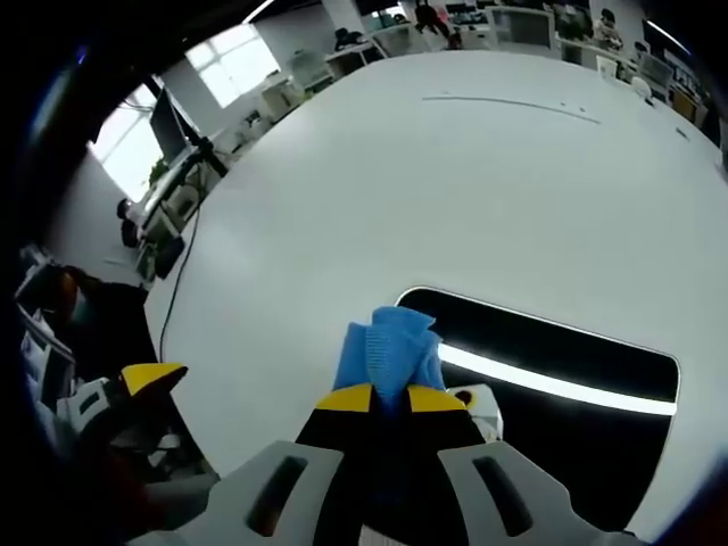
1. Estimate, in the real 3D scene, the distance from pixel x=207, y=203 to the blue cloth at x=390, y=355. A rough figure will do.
55 cm.
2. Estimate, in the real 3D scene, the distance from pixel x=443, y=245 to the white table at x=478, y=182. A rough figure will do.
8 cm.
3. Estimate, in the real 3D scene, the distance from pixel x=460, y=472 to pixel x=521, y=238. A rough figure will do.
16 cm.
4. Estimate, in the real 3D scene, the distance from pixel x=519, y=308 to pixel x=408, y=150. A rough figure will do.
21 cm.
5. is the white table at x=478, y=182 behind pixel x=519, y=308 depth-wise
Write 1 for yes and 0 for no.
1
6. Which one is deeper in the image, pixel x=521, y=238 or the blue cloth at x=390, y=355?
Pixel x=521, y=238.
